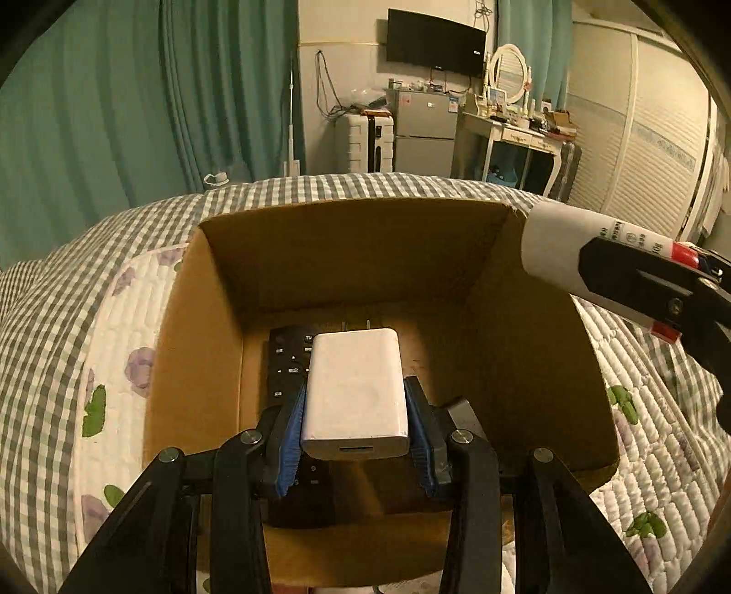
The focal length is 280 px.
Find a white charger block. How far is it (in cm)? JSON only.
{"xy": [355, 393], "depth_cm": 10.1}
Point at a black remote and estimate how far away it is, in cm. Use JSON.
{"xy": [288, 361], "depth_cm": 20.2}
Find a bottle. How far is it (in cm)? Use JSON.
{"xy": [562, 247], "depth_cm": 7.9}
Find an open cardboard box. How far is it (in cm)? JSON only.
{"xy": [526, 347], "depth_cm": 16.9}
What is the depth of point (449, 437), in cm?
7.5
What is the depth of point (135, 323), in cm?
21.4
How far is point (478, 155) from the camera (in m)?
1.646
